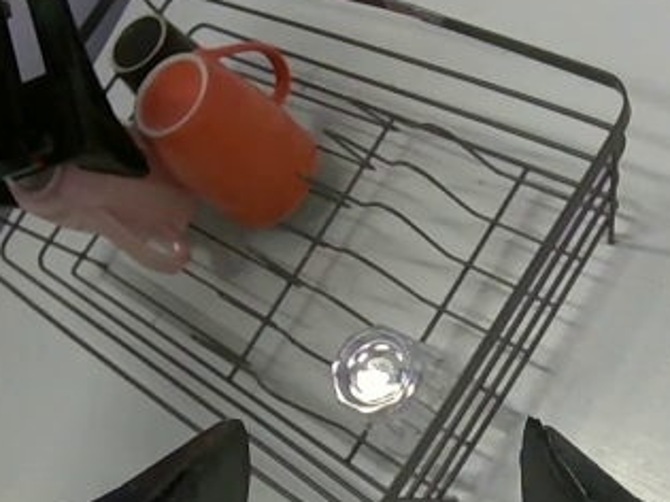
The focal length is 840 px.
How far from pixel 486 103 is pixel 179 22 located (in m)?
0.32

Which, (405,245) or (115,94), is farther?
(115,94)

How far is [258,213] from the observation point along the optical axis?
1.858 feet

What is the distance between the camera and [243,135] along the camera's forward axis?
1.728 feet

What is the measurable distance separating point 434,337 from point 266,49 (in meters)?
0.23

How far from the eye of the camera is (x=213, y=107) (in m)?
0.51

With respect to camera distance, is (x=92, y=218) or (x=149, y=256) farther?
(x=149, y=256)

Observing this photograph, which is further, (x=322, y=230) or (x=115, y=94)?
(x=115, y=94)

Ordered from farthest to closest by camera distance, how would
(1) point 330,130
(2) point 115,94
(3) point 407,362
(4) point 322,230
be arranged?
1. (2) point 115,94
2. (1) point 330,130
3. (4) point 322,230
4. (3) point 407,362

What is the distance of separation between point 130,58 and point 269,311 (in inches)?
7.73

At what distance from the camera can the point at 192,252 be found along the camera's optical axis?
2.088ft

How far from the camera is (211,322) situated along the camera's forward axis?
60.1cm

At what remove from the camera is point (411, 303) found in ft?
1.73

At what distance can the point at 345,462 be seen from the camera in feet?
1.64

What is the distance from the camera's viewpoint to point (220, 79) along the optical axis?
51.8cm

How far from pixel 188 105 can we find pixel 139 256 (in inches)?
4.75

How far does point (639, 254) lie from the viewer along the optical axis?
46.8 cm

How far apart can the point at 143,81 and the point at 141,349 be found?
0.19m

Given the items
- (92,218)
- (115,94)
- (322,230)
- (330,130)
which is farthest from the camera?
(115,94)

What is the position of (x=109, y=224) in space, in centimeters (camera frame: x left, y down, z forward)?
(14.2, -1.6, 54.8)

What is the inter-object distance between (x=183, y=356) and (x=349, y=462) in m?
0.16

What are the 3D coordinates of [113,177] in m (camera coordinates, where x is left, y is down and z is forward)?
(0.137, -0.044, 0.542)

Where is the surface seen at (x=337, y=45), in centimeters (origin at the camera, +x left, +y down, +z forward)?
(-0.3, -15.4, 65.6)
